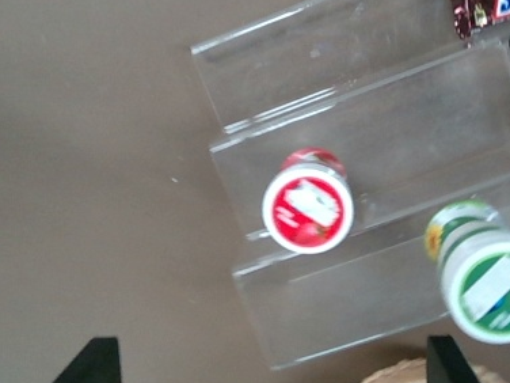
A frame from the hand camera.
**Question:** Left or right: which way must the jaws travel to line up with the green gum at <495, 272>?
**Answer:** right

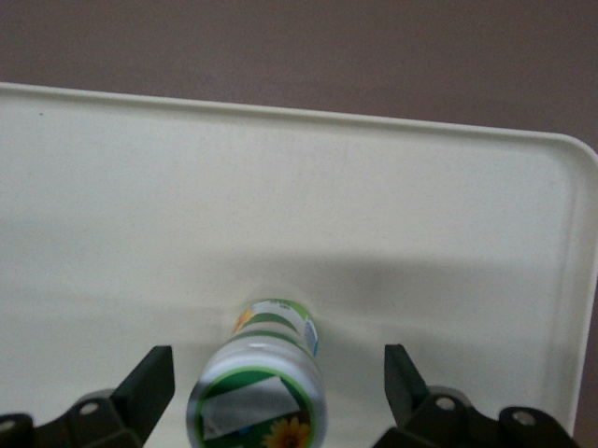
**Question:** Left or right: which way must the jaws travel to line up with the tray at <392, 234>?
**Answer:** right

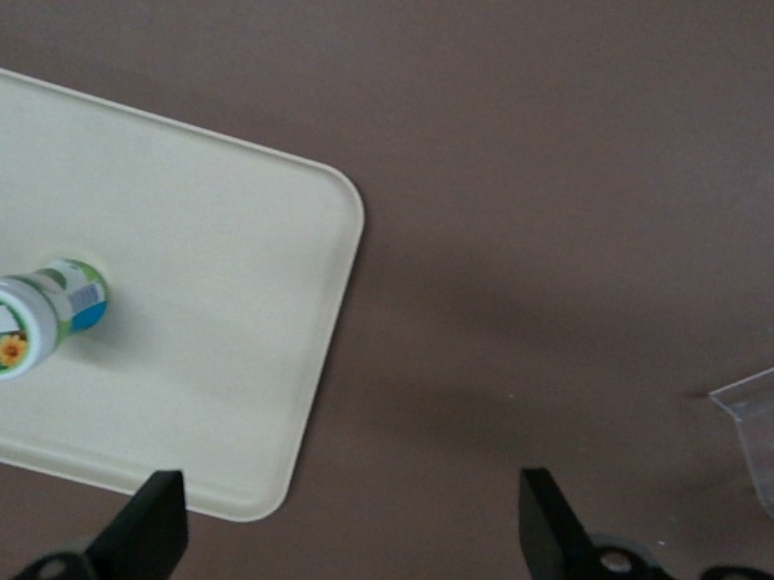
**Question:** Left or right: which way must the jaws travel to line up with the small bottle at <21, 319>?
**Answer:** left

